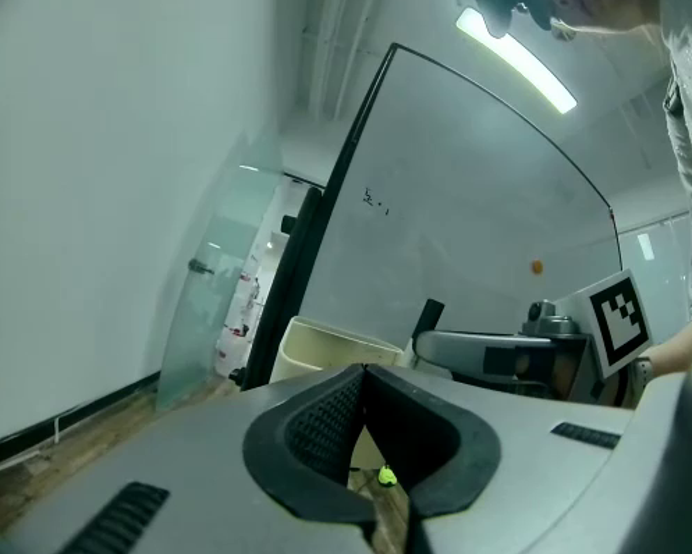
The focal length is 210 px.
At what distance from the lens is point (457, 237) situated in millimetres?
326

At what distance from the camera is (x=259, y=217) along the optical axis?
237.9 cm

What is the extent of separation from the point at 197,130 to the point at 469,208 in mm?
1712

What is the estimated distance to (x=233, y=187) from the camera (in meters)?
1.752

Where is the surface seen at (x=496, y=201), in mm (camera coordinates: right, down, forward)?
(314, -158, 361)

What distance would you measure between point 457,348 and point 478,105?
66.7 centimetres

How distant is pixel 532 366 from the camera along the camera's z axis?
0.108 metres

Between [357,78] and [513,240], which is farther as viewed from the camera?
[357,78]

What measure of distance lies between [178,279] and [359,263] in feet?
5.610

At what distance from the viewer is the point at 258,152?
1.939 meters

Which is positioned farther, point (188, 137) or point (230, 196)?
point (230, 196)

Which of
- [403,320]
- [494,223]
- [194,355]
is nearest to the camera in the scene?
[403,320]

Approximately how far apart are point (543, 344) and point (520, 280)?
32.3 centimetres

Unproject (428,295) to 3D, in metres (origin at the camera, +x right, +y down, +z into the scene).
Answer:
(0.122, 0.029, 0.300)

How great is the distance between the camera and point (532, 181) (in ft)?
1.343

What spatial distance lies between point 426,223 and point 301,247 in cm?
20.0

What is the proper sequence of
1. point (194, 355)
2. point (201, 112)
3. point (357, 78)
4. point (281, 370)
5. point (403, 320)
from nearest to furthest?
point (281, 370) → point (403, 320) → point (201, 112) → point (194, 355) → point (357, 78)

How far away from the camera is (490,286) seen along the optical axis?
0.326m

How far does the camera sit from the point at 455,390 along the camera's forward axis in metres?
0.074

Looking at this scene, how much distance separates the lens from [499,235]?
0.348m

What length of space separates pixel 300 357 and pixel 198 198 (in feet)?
5.685

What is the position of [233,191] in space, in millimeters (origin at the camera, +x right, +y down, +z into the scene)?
(-1070, -789, 1774)

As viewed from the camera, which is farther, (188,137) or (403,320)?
(188,137)
